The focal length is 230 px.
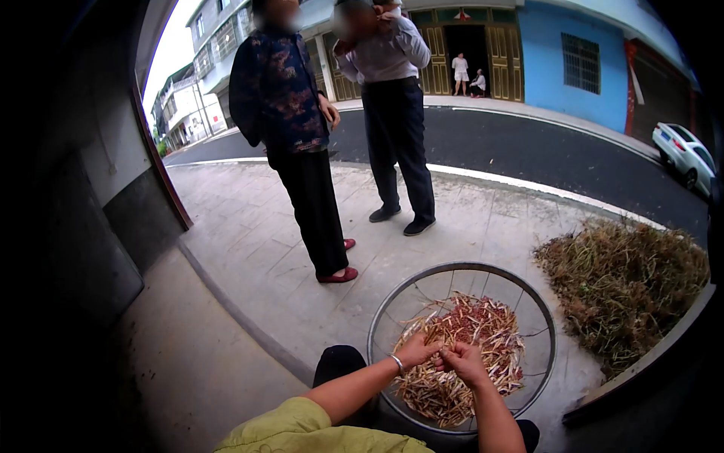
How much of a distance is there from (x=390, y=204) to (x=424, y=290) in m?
0.67

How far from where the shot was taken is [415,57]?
795 mm

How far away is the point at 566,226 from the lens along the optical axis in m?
1.27

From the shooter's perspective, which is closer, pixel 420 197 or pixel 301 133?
pixel 301 133

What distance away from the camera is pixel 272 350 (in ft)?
3.31

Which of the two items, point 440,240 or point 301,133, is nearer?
point 301,133

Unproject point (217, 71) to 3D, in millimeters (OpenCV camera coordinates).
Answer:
(-6407, -6653, 6381)

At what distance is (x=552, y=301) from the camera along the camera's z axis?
0.86 meters

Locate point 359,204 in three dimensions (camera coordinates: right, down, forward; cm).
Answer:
(-9.9, -22.0, 190.1)

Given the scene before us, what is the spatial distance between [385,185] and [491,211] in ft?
2.73

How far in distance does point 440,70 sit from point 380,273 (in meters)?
8.31

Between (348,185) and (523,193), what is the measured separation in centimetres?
163.3

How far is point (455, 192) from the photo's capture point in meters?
1.85

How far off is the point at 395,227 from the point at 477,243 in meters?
0.57

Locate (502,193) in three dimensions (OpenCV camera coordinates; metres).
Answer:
(1.104, -0.319, 1.741)

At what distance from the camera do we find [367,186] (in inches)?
83.15

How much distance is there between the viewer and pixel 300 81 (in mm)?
698

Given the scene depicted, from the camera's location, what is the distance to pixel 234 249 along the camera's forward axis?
1.68m

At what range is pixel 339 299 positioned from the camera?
119.0 centimetres

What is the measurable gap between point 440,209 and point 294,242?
1.11m
